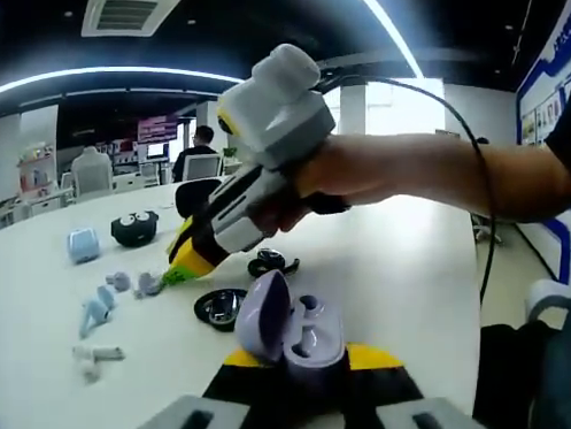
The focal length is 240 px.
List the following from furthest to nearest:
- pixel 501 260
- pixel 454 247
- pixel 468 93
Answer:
pixel 468 93, pixel 501 260, pixel 454 247

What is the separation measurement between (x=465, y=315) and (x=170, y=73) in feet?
17.080

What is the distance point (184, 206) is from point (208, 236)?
19.6 centimetres

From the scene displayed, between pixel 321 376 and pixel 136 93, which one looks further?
pixel 136 93

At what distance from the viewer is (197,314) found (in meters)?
0.145

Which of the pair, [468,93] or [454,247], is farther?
[468,93]

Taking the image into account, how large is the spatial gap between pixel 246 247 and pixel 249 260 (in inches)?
2.65

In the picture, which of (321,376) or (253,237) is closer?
(321,376)

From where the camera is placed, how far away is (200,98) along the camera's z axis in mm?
5746

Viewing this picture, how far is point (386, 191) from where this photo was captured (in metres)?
0.189

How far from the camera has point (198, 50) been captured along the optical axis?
301.4 cm

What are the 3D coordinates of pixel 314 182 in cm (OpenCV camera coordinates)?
(2.0, -2.3, 17.0)

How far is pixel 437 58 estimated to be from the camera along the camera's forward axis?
2660 millimetres

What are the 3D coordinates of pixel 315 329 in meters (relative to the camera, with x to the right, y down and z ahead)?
(0.011, 0.046, 0.089)

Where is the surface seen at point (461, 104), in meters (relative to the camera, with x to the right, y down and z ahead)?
(3.100, -2.079, 3.208)

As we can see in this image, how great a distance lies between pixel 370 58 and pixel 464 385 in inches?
178.85

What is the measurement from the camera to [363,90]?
14.139ft

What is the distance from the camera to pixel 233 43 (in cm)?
302.2

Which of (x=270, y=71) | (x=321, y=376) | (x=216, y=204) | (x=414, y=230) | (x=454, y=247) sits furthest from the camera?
(x=414, y=230)

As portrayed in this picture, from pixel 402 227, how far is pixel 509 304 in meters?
1.503

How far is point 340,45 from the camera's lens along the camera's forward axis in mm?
3226

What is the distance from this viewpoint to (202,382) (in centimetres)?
9.5
